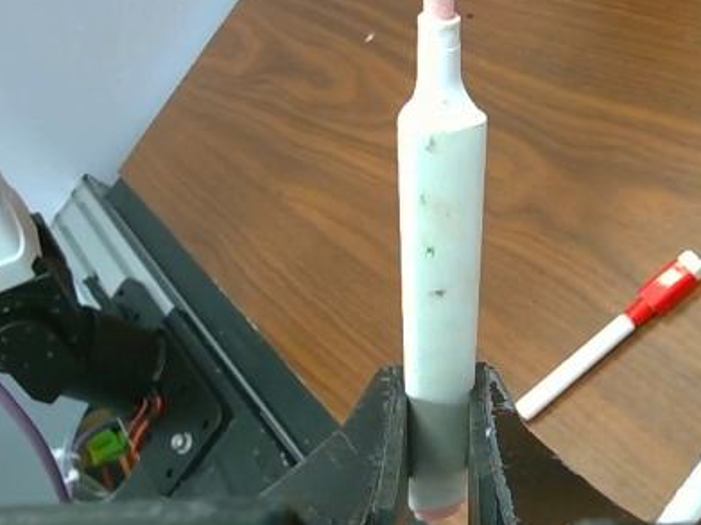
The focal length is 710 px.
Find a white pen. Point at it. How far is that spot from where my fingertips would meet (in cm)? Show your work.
Where the fingertips would meet: pixel (439, 384), depth ~ 14.9 cm
White pen: pixel (441, 128), depth ~ 9.8 cm
Forward = object depth - fingertip depth = 9.8 - 14.9 = -5.1 cm
Right of the fingertips ~ 0.1 cm
Down from the fingertips ~ -4.2 cm
Straight-line distance = sqrt(forward**2 + right**2 + down**2) = sqrt((-5.1)**2 + 0.1**2 + (-4.2)**2) = 6.6 cm
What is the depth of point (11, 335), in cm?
39.6
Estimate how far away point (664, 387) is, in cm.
30.7
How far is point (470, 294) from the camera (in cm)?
11.7
